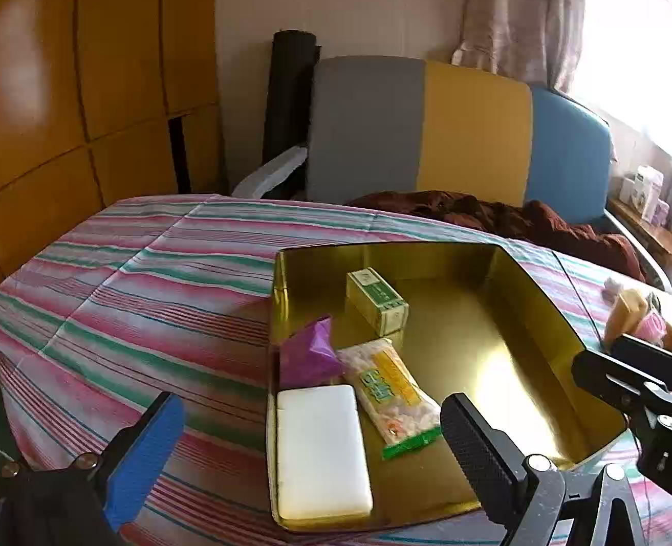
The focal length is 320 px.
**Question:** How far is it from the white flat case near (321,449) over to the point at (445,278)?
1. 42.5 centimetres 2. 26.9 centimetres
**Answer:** 2

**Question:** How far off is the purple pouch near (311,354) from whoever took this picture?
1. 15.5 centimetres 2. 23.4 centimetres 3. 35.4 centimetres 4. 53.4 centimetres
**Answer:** 2

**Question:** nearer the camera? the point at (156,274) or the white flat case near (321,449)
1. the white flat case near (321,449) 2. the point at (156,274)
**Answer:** 1

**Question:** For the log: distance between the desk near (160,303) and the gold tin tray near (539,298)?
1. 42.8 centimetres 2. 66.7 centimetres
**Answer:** 1

